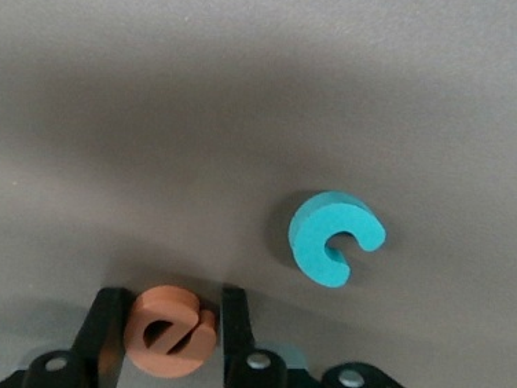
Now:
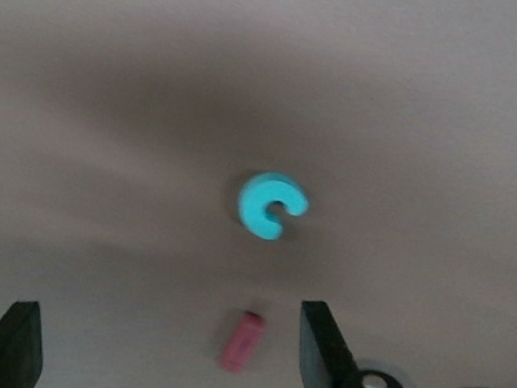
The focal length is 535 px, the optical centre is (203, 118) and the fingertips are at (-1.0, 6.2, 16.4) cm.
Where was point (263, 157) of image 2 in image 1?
[320, 173]
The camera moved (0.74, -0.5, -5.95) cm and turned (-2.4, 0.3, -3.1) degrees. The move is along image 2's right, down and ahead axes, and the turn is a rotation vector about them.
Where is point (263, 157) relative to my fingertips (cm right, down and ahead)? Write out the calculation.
In image 1: (320, 173)
Lens distortion: small
With the camera's turn undone = (320, 173) rotated by (2.4, -0.3, 3.1) degrees = (314, 157)
Parallax in x = 314 - 263 = 51 px
Pixels from centre = 314 - 203 = 111 px
Depth = (focal length × move right - pixels from centre × move ahead) / parallax = (535 × 0.74 - 111 × (-5.95)) / 51 = (395.9 - (-660.45)) / 51 = 1056.35 / 51 = 20.7 cm
Right of the camera = (x - centre x) × depth / focal length = (263 - 203) × 20.7 / 535 = 2.3 cm
Down from the camera = (y - centre y) × depth / focal length = (157 - 118) × 20.7 / 535 = 1.5 cm
From the fingertips = (right, down, depth) - fingertips = (2.3, 1.5, 20.7) - (-1.0, 6.2, 16.4) = (3.3, -4.7, 4.3) cm
Between the fingers? no
